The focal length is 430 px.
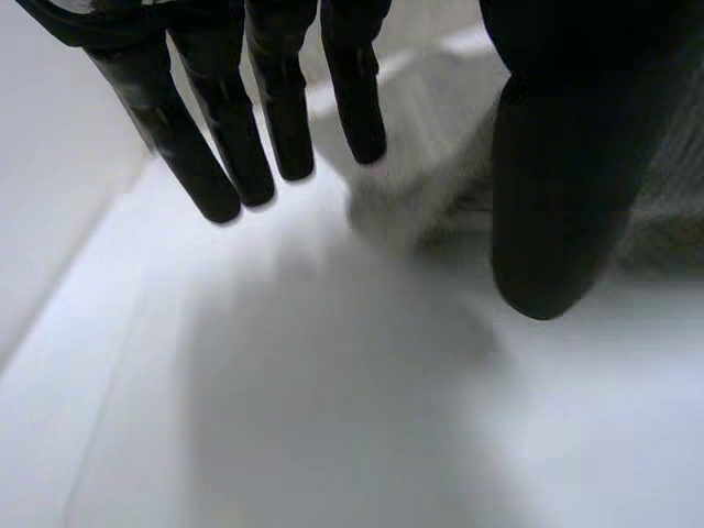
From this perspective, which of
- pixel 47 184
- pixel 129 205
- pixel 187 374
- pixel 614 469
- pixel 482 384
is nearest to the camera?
pixel 614 469

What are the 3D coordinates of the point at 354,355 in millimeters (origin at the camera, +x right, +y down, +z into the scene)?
(1, 34, 166)

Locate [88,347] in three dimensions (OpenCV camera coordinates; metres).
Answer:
(-0.143, 0.043, 0.232)

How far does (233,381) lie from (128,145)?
428 mm

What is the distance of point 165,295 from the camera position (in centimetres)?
25.2

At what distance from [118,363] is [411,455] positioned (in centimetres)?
15.8

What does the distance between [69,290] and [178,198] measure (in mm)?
126

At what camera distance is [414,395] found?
144 mm

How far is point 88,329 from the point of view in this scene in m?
0.247

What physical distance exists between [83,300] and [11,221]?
0.241ft

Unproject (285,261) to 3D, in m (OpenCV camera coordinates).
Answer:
(-0.037, -0.004, 0.239)

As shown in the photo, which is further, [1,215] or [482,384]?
[1,215]

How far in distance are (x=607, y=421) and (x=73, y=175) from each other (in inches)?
16.51

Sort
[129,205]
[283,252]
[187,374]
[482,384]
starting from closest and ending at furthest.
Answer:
[482,384] → [187,374] → [283,252] → [129,205]

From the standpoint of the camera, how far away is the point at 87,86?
460mm

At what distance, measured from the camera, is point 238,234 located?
28.5 centimetres

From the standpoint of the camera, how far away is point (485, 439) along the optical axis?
0.125 m

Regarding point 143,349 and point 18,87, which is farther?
point 18,87

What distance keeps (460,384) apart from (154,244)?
0.261 metres

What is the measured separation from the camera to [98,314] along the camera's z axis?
25.9cm

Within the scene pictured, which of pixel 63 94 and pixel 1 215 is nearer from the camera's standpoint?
pixel 1 215

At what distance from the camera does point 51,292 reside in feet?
0.972

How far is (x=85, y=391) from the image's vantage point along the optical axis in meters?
0.204
